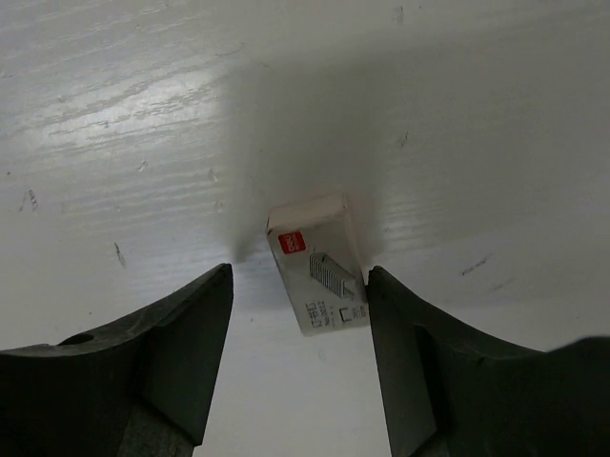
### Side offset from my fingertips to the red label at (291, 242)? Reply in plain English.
0.2 cm to the left.

